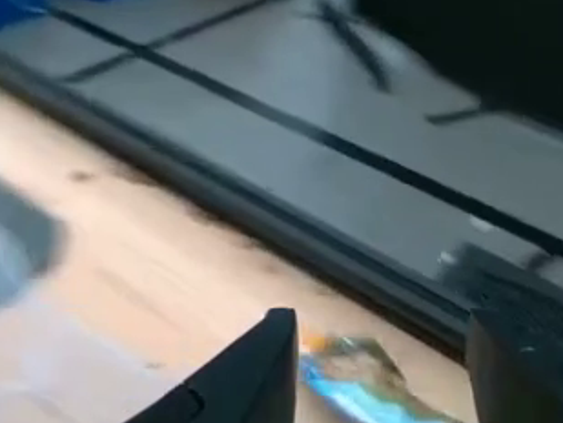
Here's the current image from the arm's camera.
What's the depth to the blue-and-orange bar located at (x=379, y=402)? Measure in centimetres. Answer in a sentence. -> Along the camera's viewing axis, the blue-and-orange bar located at (x=379, y=402) is 23.5 centimetres out.
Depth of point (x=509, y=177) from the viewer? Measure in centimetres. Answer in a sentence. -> From where the picture was taken, point (x=509, y=177) is about 173.4 centimetres away.
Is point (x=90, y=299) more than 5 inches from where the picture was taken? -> yes
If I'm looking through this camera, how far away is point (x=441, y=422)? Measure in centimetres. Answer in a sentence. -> From where the picture was taken, point (x=441, y=422) is about 22.7 centimetres away.
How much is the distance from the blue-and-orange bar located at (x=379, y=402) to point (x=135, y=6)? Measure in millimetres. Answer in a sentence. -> The real-world distance between the blue-and-orange bar located at (x=379, y=402) and point (x=135, y=6) is approximately 2641 millimetres.
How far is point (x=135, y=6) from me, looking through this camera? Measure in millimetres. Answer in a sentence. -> The distance between the lens and point (x=135, y=6) is 2610 millimetres.
